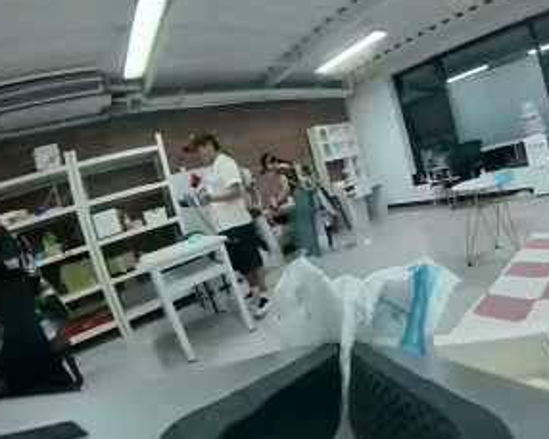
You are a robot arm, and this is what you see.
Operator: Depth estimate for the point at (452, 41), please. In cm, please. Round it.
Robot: 348 cm
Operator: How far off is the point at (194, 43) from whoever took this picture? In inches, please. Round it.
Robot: 124 in
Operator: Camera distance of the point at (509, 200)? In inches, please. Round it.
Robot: 127 in
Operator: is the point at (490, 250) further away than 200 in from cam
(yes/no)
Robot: no
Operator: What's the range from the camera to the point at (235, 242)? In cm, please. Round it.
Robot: 258 cm
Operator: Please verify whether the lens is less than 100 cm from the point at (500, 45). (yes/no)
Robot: no
